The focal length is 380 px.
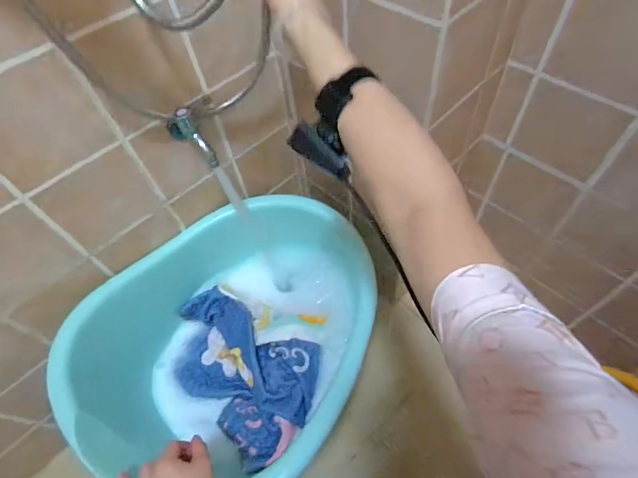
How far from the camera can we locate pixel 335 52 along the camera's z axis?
370mm

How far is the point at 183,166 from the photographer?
68.0 centimetres

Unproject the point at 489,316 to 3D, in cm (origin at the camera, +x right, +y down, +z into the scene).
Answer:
(10.2, 4.7, 22.5)

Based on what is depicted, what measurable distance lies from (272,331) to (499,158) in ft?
1.857

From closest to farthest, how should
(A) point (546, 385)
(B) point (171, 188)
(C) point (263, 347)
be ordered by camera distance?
(A) point (546, 385) < (B) point (171, 188) < (C) point (263, 347)

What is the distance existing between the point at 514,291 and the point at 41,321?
758 mm

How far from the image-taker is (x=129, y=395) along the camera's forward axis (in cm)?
73.9

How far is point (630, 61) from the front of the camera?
1.723 feet

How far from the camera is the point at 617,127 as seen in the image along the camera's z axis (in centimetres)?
55.7

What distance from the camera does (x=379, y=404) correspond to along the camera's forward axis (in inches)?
34.04

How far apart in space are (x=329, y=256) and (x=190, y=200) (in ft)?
1.032

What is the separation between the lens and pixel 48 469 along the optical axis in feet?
2.947

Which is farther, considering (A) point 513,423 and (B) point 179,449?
(B) point 179,449

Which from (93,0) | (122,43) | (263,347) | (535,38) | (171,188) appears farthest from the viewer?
(263,347)

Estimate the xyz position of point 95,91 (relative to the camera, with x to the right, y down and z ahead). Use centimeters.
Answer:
(-29.6, -19.5, 51.2)

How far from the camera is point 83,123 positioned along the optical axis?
52.5cm

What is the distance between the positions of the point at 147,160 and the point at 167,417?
0.508 meters

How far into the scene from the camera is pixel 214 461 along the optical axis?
735 millimetres

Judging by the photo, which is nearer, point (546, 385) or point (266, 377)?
point (546, 385)

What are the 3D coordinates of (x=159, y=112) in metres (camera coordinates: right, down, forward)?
(-0.245, -0.195, 0.591)

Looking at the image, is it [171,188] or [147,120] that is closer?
[147,120]

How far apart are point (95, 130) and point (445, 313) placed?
53.5cm

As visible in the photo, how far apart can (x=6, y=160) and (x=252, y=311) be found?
0.519m
